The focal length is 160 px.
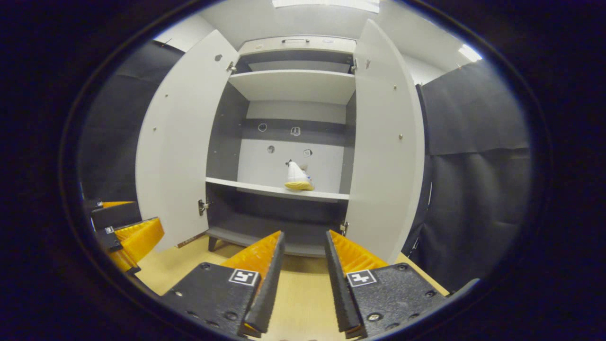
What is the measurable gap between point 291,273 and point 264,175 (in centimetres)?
50.0

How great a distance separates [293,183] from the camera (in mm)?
380

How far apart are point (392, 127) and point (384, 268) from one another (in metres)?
0.223

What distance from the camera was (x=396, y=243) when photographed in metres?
0.149

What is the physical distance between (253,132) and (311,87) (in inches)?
14.67

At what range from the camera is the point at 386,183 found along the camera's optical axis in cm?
21.3

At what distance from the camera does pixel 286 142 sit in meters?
0.695

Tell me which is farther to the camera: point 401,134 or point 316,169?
point 316,169

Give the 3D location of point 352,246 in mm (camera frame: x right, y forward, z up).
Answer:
(40, 107, -67)

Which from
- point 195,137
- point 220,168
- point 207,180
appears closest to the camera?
point 195,137

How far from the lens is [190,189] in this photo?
36.0 centimetres

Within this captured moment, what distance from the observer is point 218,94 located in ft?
1.324

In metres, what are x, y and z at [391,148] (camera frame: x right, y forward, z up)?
(0.135, 0.204, 0.044)

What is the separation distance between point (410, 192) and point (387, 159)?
87mm

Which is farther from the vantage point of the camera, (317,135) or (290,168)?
(317,135)

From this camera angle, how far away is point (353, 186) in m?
0.377

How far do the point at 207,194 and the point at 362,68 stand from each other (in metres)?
0.675

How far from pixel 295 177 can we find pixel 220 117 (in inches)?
15.61

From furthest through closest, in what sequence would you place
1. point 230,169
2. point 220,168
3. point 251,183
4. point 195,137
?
point 251,183 > point 230,169 > point 220,168 > point 195,137

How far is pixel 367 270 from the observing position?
0.065 meters

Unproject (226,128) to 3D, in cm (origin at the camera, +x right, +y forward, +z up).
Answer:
(-31.5, 53.2, 21.0)

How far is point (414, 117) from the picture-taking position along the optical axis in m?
0.142
